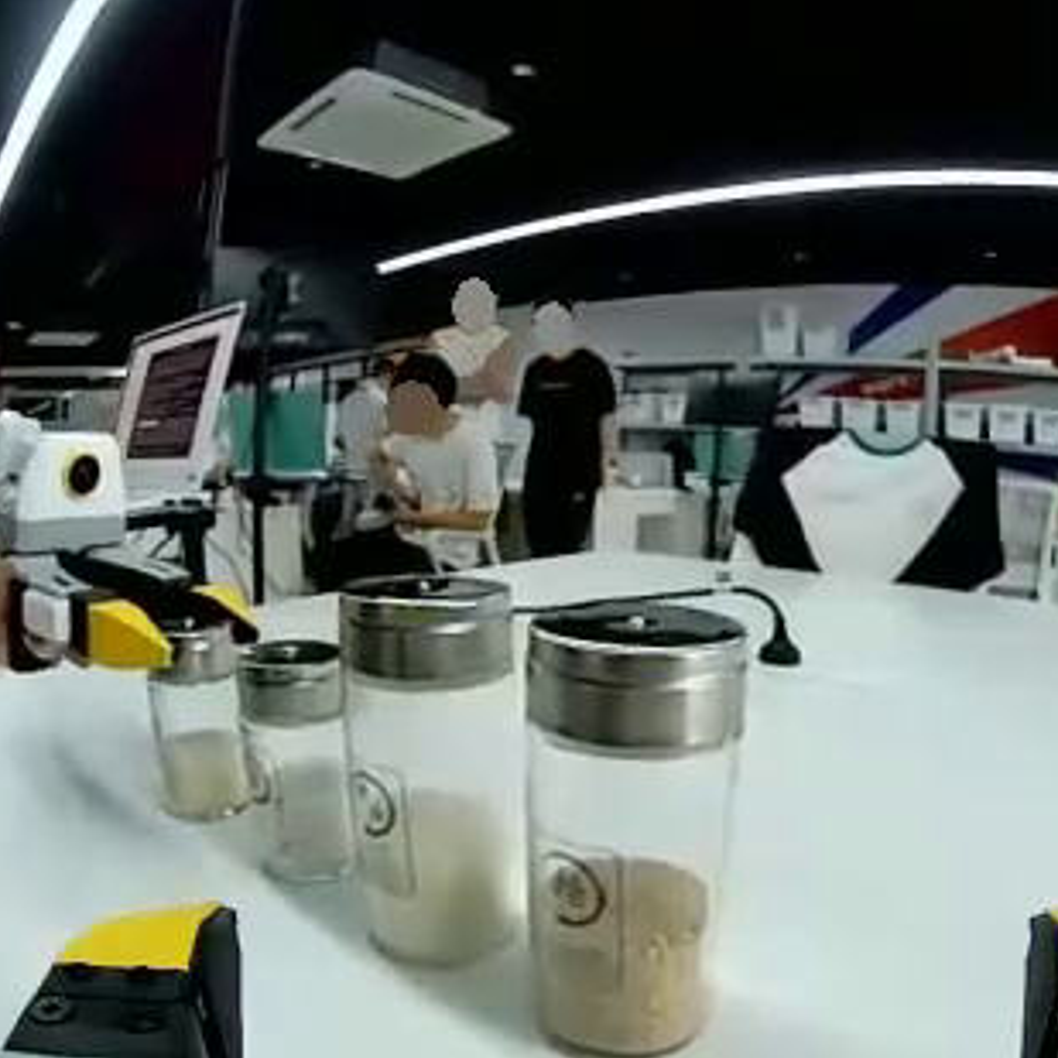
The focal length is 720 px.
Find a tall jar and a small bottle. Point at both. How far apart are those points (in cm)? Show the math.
Tall jar: at (635, 689), depth ≈ 15.2 cm
Small bottle: at (285, 679), depth ≈ 23.2 cm
Gap across the image ≈ 12.2 cm
Depth gap = 23.2 - 15.2 = 8.0 cm
Total distance = √(gap across the image² + depth gap²) = √(12.2² + 8.0²) = 14.6 cm
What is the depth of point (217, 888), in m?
0.231
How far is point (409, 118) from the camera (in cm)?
256.7
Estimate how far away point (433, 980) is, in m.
0.201
